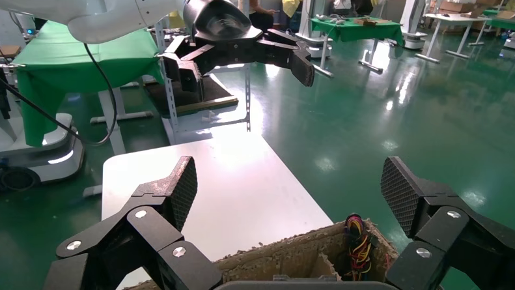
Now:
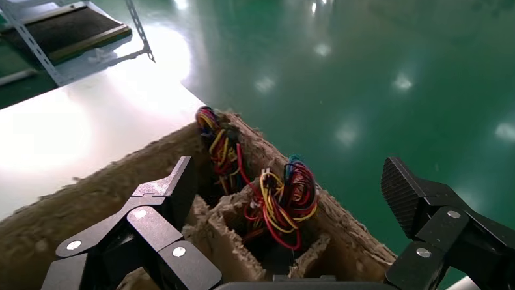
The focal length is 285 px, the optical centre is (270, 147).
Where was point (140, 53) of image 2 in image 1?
[241, 121]
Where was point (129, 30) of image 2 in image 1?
[237, 101]
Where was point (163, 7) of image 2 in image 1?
[259, 83]
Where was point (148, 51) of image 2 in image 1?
[248, 121]
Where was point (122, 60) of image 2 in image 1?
[226, 124]
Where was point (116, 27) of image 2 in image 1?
[227, 97]
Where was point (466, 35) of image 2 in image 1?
out of view
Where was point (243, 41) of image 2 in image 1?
[322, 125]
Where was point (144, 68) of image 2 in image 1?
[257, 142]
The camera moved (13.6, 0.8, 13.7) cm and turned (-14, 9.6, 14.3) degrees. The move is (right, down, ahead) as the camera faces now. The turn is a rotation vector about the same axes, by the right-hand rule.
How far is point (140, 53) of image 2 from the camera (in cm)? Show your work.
Same point in image 1: (241, 121)
Lens distortion: small
Corrected for the turn = (241, 121) rotated by (14, -9.6, -14.3) degrees = (174, 61)
Shift in x = 174 − 140 = 34 px
Pixels from centre = 174 − 270 = -96 px
Depth = (focal length × move right − pixels from centre × move ahead) / shift = (285 × 13.6 − (-96) × 13.7) / 34 = (3876 − (-1315.2)) / 34 = 5191.2 / 34 = 152.7 cm
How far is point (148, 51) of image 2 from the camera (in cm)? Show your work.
Same point in image 1: (248, 121)
Lens distortion: small
Corrected for the turn = (248, 121) rotated by (14, -9.6, -14.3) degrees = (181, 60)
Shift in x = 181 − 148 = 33 px
Pixels from centre = 181 − 270 = -89 px
Depth = (focal length × move right − pixels from centre × move ahead) / shift = (285 × 13.6 − (-89) × 13.7) / 33 = (3876 − (-1219.3)) / 33 = 5095.3 / 33 = 154.4 cm
